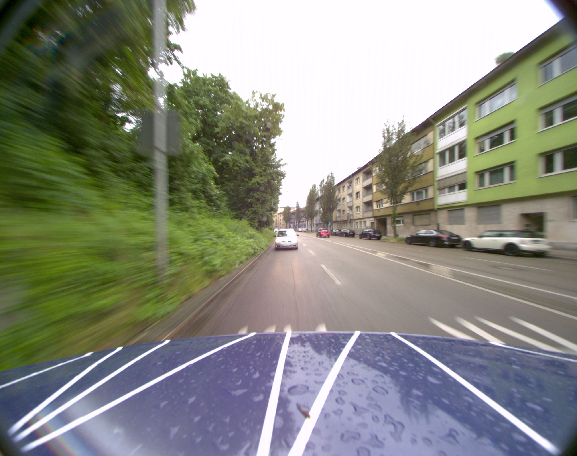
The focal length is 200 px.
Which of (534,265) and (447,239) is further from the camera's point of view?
(447,239)

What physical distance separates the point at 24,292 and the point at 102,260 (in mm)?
1003

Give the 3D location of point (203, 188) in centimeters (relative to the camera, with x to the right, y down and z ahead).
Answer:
(-625, -305, 1474)

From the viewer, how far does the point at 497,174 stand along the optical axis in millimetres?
15657

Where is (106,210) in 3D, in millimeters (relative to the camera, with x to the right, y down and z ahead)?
(-4630, -512, 5120)

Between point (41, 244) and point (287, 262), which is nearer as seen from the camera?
point (41, 244)

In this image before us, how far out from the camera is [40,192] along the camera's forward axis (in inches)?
132

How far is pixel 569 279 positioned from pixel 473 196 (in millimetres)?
13552

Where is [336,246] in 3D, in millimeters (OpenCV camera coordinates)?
(4051, 1386, 17531)

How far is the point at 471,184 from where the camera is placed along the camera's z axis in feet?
56.7

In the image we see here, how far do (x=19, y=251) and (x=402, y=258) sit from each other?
39.3 ft

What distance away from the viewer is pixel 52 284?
229cm

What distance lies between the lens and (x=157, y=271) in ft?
11.9

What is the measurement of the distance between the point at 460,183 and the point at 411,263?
14787 millimetres

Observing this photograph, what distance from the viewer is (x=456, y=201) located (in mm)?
18931

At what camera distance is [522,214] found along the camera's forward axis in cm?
1399

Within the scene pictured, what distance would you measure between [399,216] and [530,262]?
19097mm

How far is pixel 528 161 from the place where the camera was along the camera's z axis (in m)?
13.3

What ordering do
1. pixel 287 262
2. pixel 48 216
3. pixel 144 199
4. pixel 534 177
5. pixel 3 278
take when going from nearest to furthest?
pixel 3 278 → pixel 48 216 → pixel 144 199 → pixel 287 262 → pixel 534 177

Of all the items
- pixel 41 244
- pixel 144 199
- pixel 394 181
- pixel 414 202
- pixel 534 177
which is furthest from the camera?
pixel 414 202

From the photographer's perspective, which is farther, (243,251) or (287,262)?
(287,262)

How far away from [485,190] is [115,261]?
894 inches

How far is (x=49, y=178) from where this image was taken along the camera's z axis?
11.6ft
